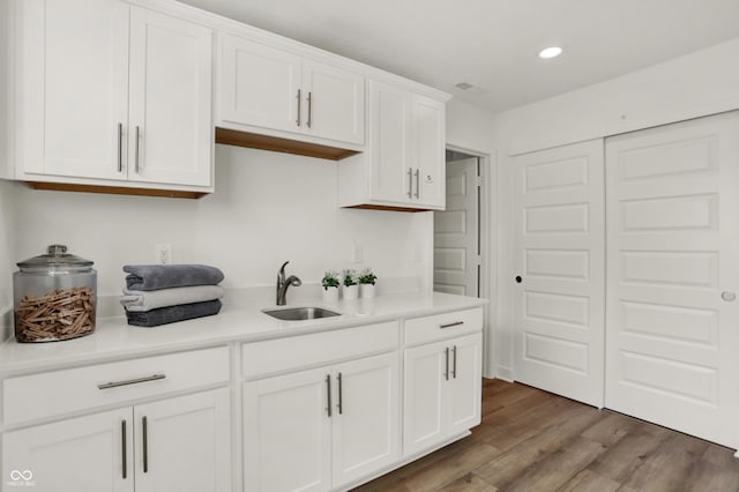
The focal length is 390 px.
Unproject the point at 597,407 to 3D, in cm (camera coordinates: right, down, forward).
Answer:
(177, 125, 302)

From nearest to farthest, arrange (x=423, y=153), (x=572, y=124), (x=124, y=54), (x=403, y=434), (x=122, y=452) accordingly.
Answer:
(x=122, y=452), (x=124, y=54), (x=403, y=434), (x=423, y=153), (x=572, y=124)

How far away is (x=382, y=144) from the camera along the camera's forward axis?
2.42 m

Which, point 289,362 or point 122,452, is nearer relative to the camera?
point 122,452

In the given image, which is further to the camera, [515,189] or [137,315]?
[515,189]

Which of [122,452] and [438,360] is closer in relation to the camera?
[122,452]

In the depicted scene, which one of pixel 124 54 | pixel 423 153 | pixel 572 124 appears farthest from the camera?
pixel 572 124

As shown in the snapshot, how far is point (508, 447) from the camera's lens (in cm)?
244

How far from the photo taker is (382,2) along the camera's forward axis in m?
2.00

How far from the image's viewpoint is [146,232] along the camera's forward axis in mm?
1966

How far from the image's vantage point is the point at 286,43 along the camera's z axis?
6.63 feet

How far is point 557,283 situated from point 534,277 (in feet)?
0.69

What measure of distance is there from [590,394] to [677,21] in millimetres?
2584

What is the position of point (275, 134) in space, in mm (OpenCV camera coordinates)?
(-490, -580, 2025)

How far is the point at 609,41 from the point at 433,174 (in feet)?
4.29

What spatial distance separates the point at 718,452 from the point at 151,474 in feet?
10.2

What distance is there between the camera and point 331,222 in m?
2.63

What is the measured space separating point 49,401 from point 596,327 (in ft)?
10.9

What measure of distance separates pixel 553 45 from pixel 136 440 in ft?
9.70

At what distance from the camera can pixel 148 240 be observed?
1973mm

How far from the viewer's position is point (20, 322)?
1391mm

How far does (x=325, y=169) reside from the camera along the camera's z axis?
8.45 feet

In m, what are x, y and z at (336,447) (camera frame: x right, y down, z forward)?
(-0.16, 0.96, 1.86)
